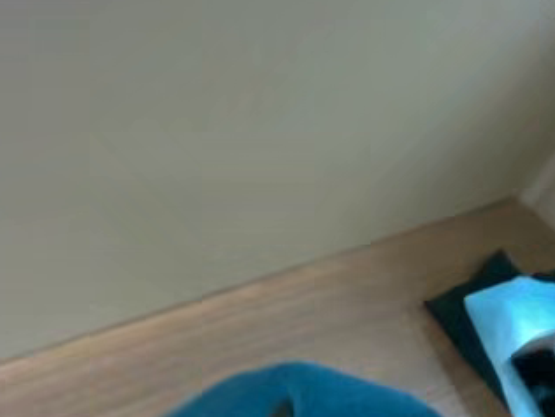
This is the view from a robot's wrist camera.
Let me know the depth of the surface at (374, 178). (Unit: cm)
Somewhere near 71.9 cm.
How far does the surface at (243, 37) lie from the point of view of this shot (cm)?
About 46.6 cm.
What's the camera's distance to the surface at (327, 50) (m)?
That's 0.522 m.
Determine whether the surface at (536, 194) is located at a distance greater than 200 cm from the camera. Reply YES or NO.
NO
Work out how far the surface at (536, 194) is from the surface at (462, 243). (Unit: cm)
I'd say 21.8 cm.
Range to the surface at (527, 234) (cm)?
Roughly 92.6 cm.
